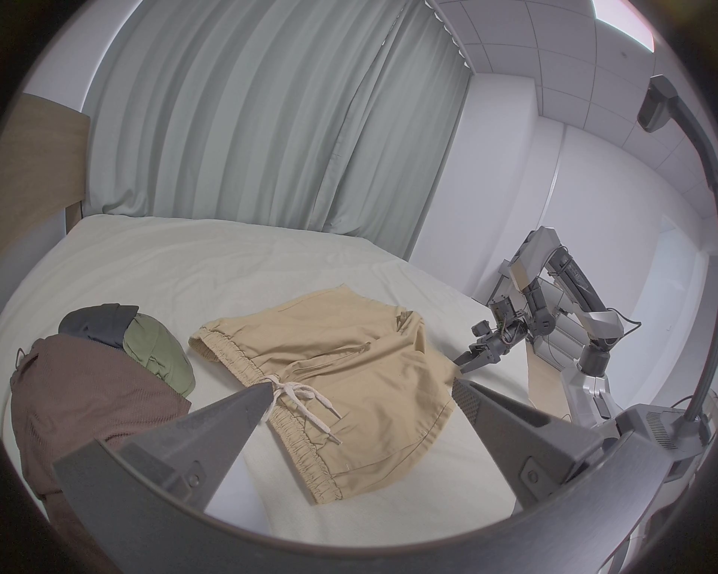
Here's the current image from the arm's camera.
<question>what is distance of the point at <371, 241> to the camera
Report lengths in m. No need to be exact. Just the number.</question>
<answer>1.8</answer>
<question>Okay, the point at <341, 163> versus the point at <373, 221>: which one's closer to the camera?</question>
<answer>point at <341, 163></answer>
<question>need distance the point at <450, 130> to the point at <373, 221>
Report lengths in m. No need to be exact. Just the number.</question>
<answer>1.4</answer>
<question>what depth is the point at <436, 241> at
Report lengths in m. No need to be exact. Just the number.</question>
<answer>2.2</answer>
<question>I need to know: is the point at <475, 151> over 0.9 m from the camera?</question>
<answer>yes</answer>
